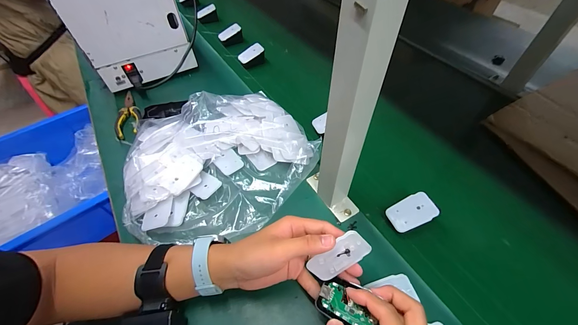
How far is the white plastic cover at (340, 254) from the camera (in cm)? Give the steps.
Edges: (314, 275), (363, 238)
Real size parallel to the image plane ≈ 6.8 cm
Size in the image = √((363 - 314)² + (275 - 238)²) = 61 px
Focal length ≈ 260 px
Distance = focal length × real size / size in the image = 260 × 6.8 / 61 = 29.0 cm
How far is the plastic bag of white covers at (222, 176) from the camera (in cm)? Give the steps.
Edges: (124, 161), (318, 161)
Real size parallel to the image plane ≈ 34.9 cm
Size in the image = 318 - 124 = 194 px
Distance = focal length × real size / size in the image = 260 × 34.9 / 194 = 46.8 cm
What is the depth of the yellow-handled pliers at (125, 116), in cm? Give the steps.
Edges: (130, 90), (120, 141)
Real size parallel to the image plane ≈ 11.2 cm
Size in the image = √((130 - 120)² + (141 - 90)²) = 52 px
Distance = focal length × real size / size in the image = 260 × 11.2 / 52 = 56.0 cm
